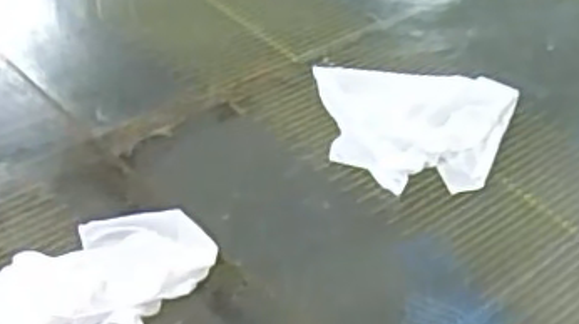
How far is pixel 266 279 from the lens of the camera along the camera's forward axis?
82.2 centimetres

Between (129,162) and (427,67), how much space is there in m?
0.370

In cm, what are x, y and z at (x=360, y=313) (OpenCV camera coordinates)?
(6.0, 12.8, 79.6)

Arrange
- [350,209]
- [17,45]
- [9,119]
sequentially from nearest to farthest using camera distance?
[350,209] → [9,119] → [17,45]

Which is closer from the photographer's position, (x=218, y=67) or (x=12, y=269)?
(x=12, y=269)

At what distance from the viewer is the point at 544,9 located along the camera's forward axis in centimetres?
121.5

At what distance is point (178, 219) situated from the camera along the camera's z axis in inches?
34.40

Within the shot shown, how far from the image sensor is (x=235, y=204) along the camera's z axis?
0.898 m

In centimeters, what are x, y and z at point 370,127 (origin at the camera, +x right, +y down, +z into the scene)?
(8.4, -3.6, 98.3)

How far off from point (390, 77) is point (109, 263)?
0.401 meters

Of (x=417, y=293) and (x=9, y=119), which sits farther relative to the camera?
(x=9, y=119)

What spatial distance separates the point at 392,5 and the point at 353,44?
0.107 metres

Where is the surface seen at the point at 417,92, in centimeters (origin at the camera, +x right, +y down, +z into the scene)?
(13.9, -7.6, 102.9)

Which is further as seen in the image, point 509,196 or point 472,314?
point 509,196

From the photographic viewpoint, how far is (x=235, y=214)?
2.908 feet

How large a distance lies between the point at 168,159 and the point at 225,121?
8.7 cm

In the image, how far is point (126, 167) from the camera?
94.2 cm

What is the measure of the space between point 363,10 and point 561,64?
0.253 m

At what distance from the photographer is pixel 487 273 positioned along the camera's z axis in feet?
2.774

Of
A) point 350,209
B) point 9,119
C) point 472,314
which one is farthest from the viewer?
point 9,119

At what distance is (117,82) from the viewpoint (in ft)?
3.464

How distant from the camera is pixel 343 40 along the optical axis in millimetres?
1140

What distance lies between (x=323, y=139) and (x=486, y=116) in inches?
7.06
